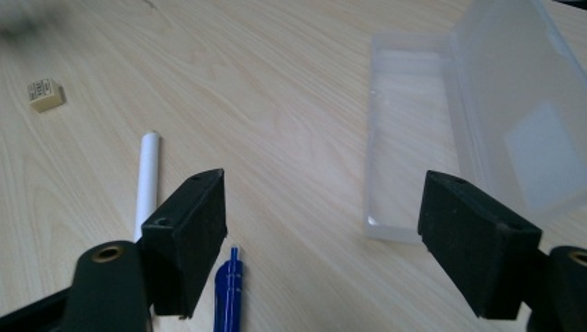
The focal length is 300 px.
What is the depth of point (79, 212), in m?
0.214
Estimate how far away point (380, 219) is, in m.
0.199
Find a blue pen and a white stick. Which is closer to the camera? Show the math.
Blue pen: at (229, 274), depth ≈ 17.3 cm
White stick: at (150, 144), depth ≈ 23.7 cm
Depths: 17.3 < 23.7
Closer to the camera: blue pen
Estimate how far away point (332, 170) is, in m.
0.224
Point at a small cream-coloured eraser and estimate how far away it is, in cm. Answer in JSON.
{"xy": [46, 96], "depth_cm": 27.5}
